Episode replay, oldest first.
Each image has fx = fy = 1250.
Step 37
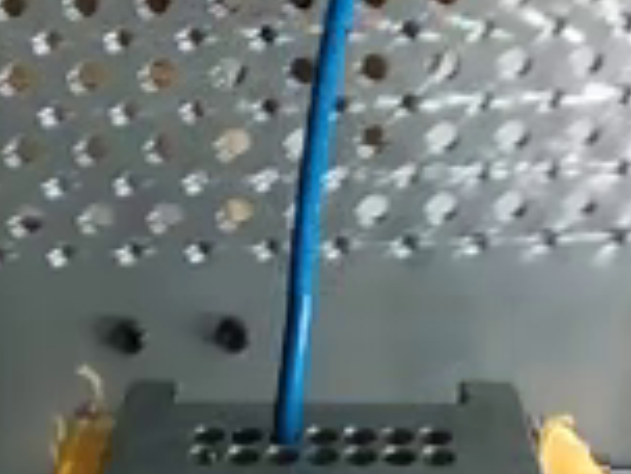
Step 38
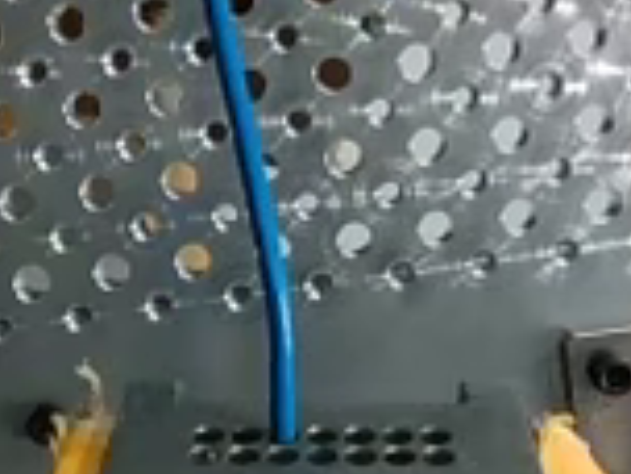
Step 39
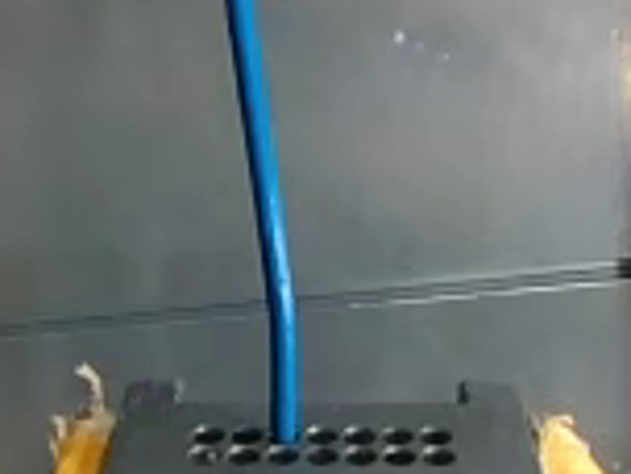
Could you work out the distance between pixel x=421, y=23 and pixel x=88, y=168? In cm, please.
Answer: 6.3
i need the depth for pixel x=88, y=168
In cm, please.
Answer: 22.0
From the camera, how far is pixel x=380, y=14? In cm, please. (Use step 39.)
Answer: 21.8
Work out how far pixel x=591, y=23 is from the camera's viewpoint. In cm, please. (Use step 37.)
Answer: 35.2
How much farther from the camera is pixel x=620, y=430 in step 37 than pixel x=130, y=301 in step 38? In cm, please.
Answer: 6.9
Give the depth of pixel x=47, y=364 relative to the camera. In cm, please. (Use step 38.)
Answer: 30.7
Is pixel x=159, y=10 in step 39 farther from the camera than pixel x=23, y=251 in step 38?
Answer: no
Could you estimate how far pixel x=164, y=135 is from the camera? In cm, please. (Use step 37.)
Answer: 35.5
